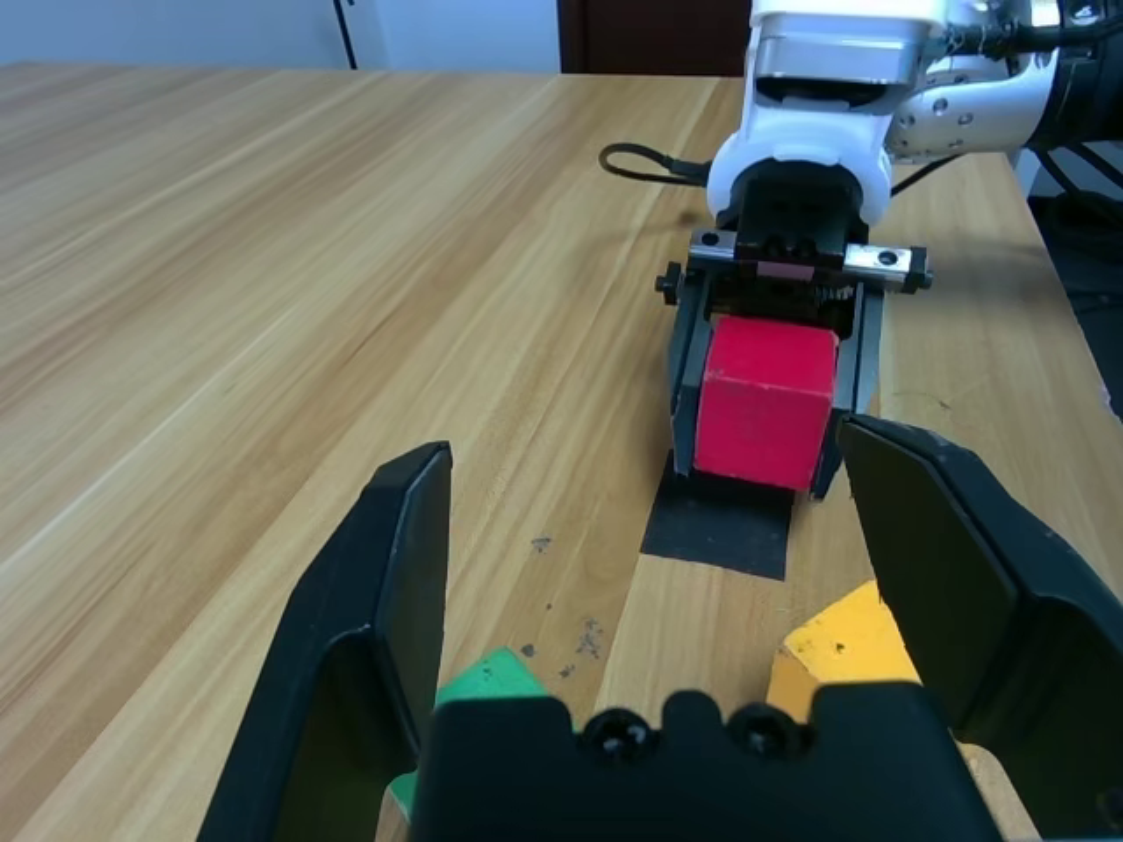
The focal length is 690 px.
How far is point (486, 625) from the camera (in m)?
0.224
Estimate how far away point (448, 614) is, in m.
0.228
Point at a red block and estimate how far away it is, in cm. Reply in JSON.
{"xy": [769, 369], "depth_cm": 21.8}
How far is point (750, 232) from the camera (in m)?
0.236
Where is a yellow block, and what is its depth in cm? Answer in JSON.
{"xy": [851, 641], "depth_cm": 17.0}
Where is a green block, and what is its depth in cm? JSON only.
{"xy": [497, 676], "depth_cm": 16.7}
